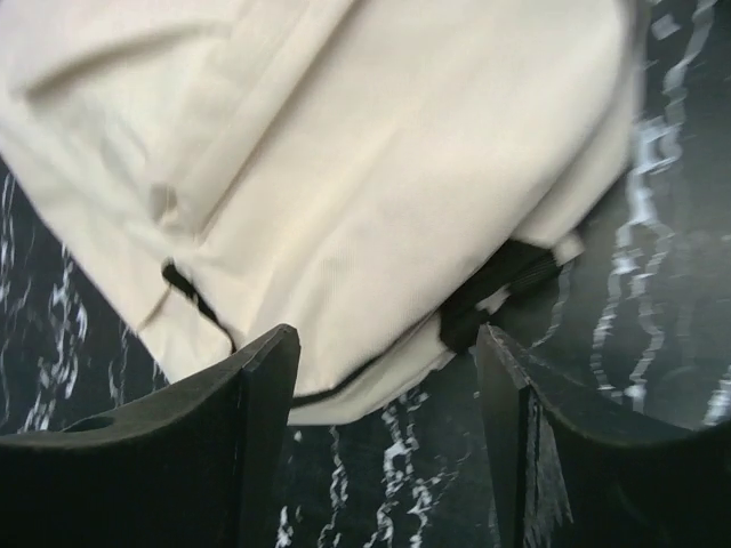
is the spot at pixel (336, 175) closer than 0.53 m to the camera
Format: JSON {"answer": true}
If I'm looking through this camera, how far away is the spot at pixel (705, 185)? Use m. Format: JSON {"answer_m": 0.245}
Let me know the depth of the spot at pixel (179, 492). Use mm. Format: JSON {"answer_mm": 74}
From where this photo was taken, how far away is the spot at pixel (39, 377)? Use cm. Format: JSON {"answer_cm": 47.0}
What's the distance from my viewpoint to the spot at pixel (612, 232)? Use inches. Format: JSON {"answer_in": 10.4}
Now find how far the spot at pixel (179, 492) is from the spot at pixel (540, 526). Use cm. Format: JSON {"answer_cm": 5.8}
